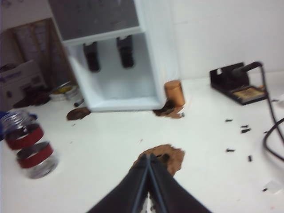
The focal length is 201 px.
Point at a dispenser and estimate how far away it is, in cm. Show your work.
Pixel: (111, 90)
Edge pixels: (68, 56), (176, 53)
Size in pixels = √((176 - 68)² + (56 - 53)²) = 108 px
Actual size ≈ 34.3 cm
Depth = focal length × actual size / size in pixels = 201 × 34.3 / 108 = 63.8 cm
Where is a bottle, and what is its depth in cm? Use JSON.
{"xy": [29, 144], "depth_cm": 36.3}
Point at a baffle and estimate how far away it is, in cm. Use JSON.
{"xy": [125, 51], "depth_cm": 50.0}
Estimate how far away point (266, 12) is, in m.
0.584
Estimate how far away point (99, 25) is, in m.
0.478
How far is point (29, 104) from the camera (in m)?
0.860
